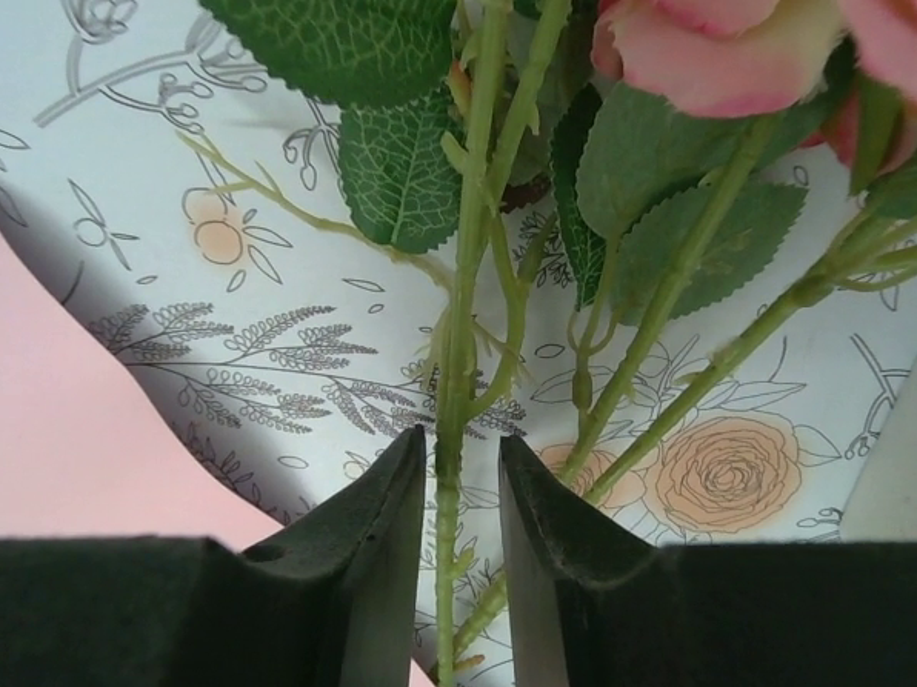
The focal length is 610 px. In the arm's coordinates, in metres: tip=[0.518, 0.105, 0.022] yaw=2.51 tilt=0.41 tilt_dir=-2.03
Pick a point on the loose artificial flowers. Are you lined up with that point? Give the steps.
Loose artificial flowers: at (465, 262)
Spot straight below the gripper: (460, 444)
Error right in the image ≈ 0.002 m
Error up in the image ≈ 0.048 m
Image right, in the arm's axes = (cos(yaw), sin(yaw)) = (cos(2.51), sin(2.51)) = (-0.807, 0.590)
Image up, in the arm's axes = (-sin(yaw), cos(yaw)) = (-0.590, -0.807)
Move = error right × image right + error up × image up = 0.002 × (-0.807, 0.590) + 0.048 × (-0.590, -0.807) = (-0.030, -0.038) m
Goal = tip + move = (0.518, 0.105) + (-0.030, -0.038) = (0.488, 0.067) m
Distance to move = √((-0.030)² + (-0.038)²) = 0.048 m
Lined up (within 0.02 m)? 0.048 ≥ 0.02, so no
